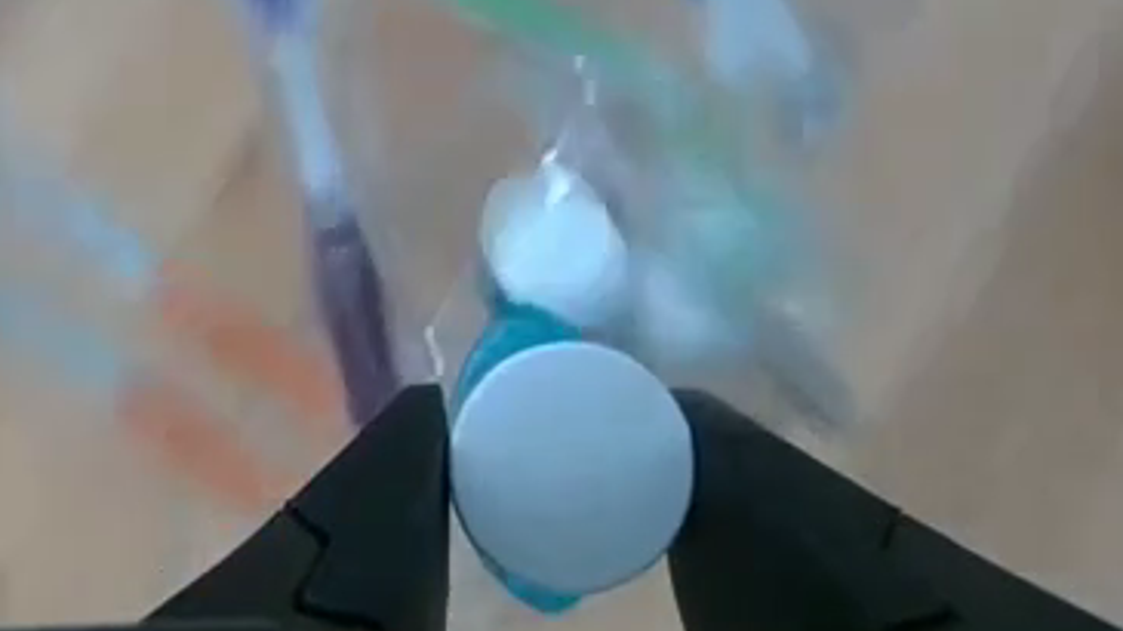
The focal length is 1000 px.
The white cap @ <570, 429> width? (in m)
0.022 m
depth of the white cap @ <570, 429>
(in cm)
9.0 cm
